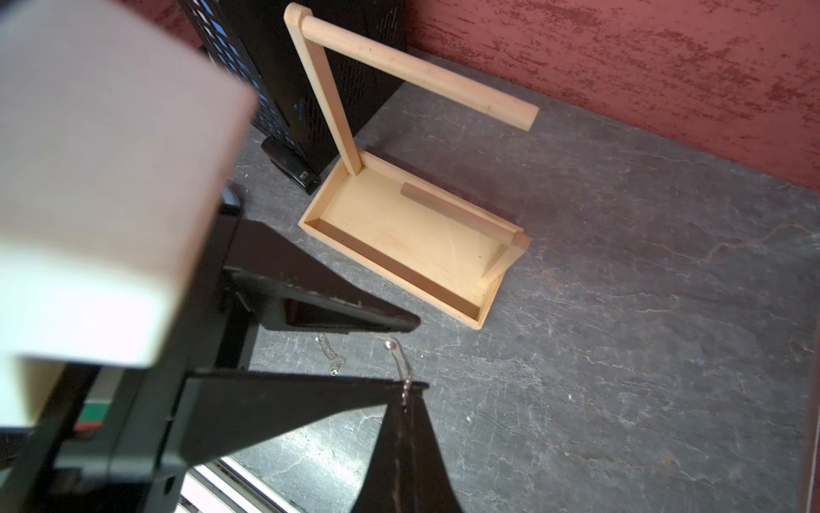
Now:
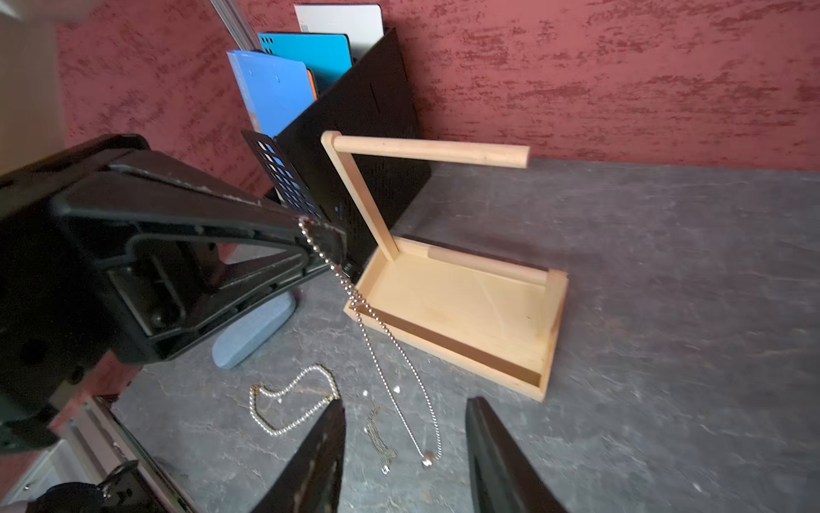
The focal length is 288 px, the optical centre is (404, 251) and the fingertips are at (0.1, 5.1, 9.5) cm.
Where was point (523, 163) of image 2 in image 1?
[525, 126]
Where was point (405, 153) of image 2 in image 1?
[395, 71]
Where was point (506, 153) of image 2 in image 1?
[513, 109]
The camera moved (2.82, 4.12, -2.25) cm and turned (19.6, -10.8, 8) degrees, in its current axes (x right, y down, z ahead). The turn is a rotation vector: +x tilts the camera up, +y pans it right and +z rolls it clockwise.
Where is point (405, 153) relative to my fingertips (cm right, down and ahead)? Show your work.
Match in image 1: (395, 71)
Lens distortion: small
With the camera's turn undone = (395, 71) rotated by (-19.6, 10.8, -8) degrees = (432, 186)
Disparity in y = 186 - 153 = 33 px
Pixels from centre = 186 - 251 = -65 px
Depth = (focal length · move down - pixels from centre · move ahead) / disparity = (288 · 4.12 - (-65) · (-2.25)) / 33 = (1186.56 - 146.25) / 33 = 1040.31 / 33 = 31.5 cm
Right of the camera ≈ 0.1 cm
Down from the camera ≈ -9.9 cm
Offset = (right, down, depth) - fingertips = (0.1, -9.9, 31.5) - (0.1, 5.1, 9.5) = (0.0, -15.0, 22.0) cm
Between the fingers? no
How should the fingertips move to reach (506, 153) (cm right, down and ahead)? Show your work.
Match in image 1: (513, 109)
Lens distortion: small
With the camera's turn undone = (513, 109) rotated by (-19.6, 10.8, -8) degrees = (550, 194)
Disparity in x = 550 - 506 = 44 px
Pixels from centre = 550 - 404 = 146 px
Depth = (focal length · move right - pixels from centre · move ahead) / disparity = (288 · 2.82 - 146 · (-2.25)) / 44 = (812.16 - (-328.5)) / 44 = 1140.66 / 44 = 25.9 cm
Right of the camera ≈ 9.2 cm
Down from the camera ≈ -8.2 cm
Offset = (right, down, depth) - fingertips = (9.2, -8.2, 25.9) - (0.1, 5.1, 9.5) = (9.1, -13.3, 16.4) cm
Between the fingers? no
